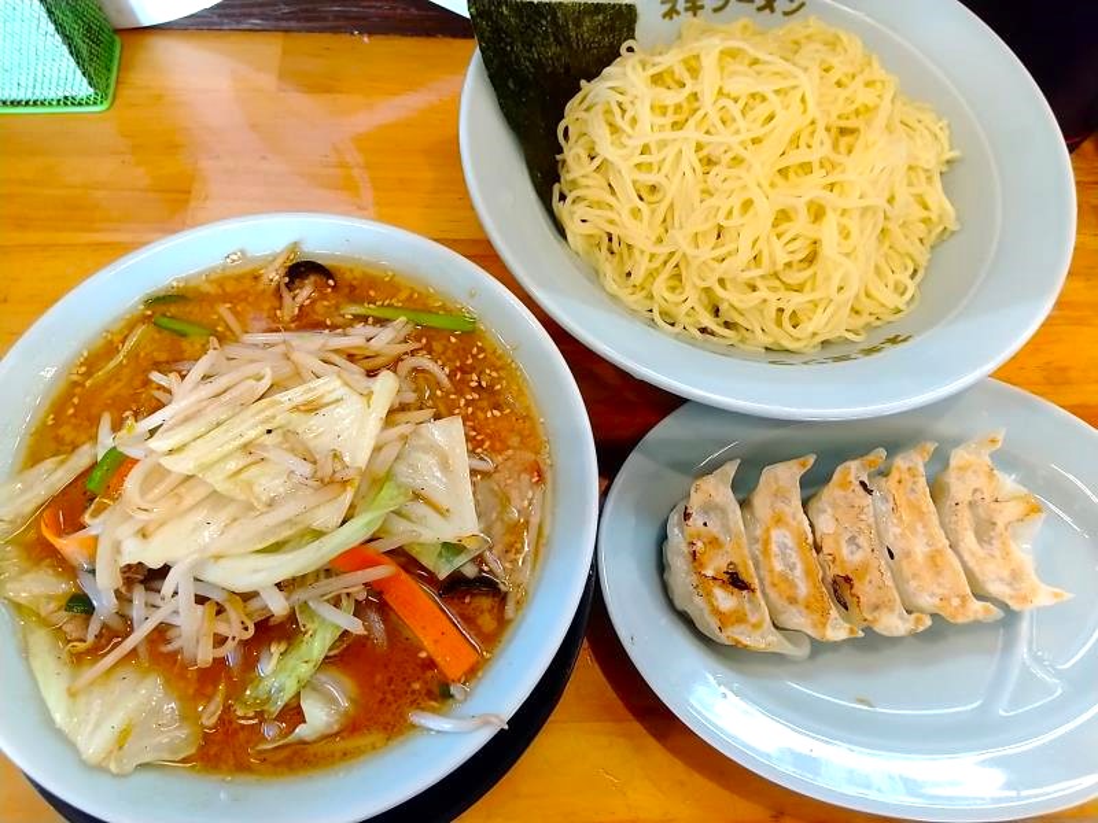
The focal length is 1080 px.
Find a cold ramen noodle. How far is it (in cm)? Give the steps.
Pixel: (754, 184)
Endpoints: (559, 157), (954, 217)
Apparent size = sqrt((954 - 559)^2 + (217 - 157)^2) = 400 px
Physical size: about 15.6 cm
Distance from the camera = focal length * physical size / apparent size = 1080 * 15.6 / 400 = 42.1 cm
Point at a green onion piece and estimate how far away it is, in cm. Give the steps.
Pixel: (415, 317)
Endpoints: (341, 309), (475, 325)
Apparent size = sqrt((475 - 341)^2 + (325 - 309)^2) = 135 px
Physical size: about 5.0 cm
Distance from the camera = focal length * physical size / apparent size = 1080 * 5.0 / 135 = 40.0 cm
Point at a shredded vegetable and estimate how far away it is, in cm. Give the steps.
Pixel: (416, 612)
Endpoints: (353, 549), (471, 667)
Apparent size = sqrt((471 - 353)^2 + (667 - 549)^2) = 167 px
Physical size: about 5.5 cm
Distance from the camera = focal length * physical size / apparent size = 1080 * 5.5 / 167 = 35.6 cm
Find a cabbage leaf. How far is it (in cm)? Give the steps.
Pixel: (111, 708)
Endpoints: (28, 656), (187, 755)
Apparent size = sqrt((187 - 28)^2 + (755 - 656)^2) = 187 px
Physical size: about 5.8 cm
Distance from the camera = focal length * physical size / apparent size = 1080 * 5.8 / 187 = 33.5 cm
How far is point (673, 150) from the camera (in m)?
0.422
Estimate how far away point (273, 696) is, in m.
0.343
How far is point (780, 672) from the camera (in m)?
0.399
